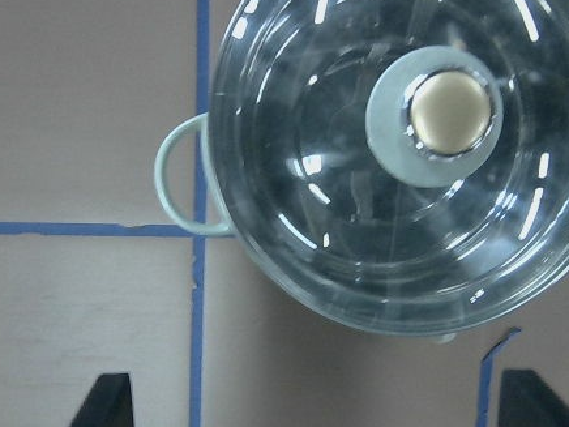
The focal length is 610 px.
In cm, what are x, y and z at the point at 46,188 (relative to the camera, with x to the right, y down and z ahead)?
(-18.7, -1.9, 47.5)

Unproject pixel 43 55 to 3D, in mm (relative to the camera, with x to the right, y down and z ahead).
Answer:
(-184, -120, 467)

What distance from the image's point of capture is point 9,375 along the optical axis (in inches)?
19.20

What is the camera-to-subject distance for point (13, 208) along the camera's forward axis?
1.557 ft

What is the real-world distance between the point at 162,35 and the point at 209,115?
0.519 ft

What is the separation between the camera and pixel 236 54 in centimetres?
34.4

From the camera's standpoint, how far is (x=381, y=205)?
445 mm

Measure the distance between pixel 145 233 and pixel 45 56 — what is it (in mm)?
154

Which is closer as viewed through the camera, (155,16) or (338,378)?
(155,16)

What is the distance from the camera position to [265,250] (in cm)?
35.4

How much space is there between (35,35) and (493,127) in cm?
34.7

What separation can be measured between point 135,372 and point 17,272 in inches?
4.87

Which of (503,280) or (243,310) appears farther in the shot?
(243,310)

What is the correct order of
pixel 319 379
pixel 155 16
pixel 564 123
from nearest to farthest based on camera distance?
1. pixel 564 123
2. pixel 155 16
3. pixel 319 379

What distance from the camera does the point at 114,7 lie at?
466 mm

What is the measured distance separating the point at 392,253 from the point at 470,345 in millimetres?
129

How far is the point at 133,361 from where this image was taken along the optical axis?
1.612 feet

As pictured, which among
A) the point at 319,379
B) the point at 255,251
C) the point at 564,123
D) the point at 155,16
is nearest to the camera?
the point at 255,251

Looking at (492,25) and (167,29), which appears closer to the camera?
(492,25)

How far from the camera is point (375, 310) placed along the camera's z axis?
0.356 metres

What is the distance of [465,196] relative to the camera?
1.431ft

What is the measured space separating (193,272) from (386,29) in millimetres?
232

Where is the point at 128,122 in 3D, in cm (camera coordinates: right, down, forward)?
(-12.1, -7.1, 47.4)
